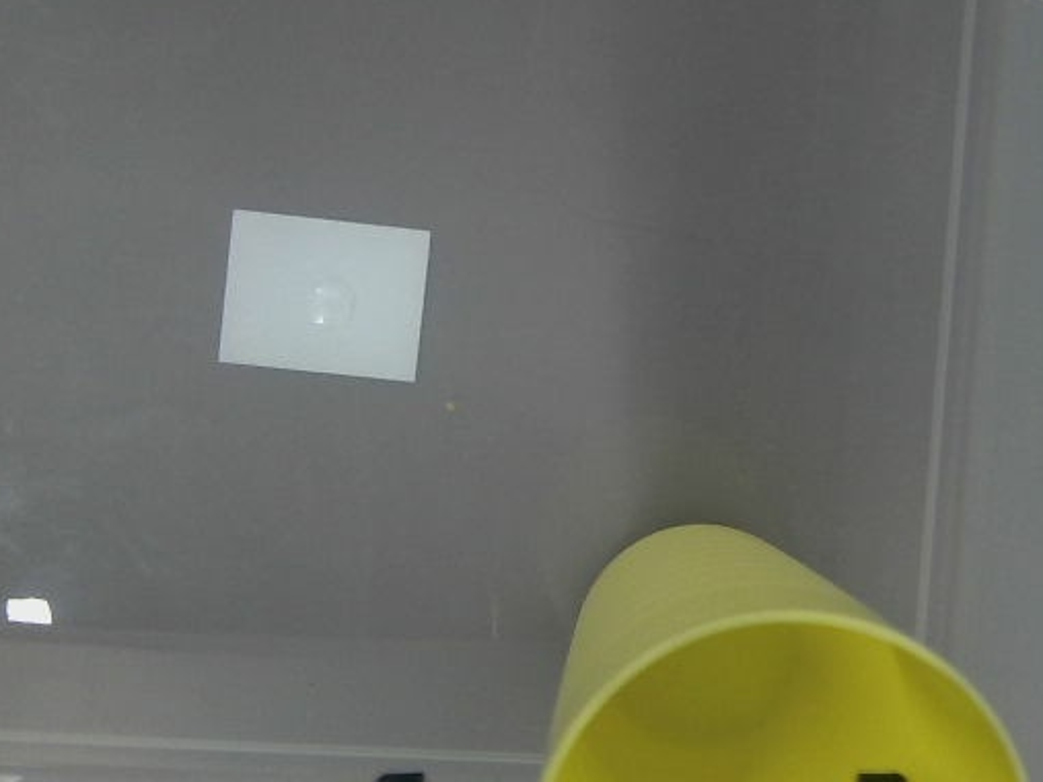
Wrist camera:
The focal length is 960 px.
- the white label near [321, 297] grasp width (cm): 4.5
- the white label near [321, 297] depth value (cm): 22.0
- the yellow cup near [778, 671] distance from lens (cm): 21.9
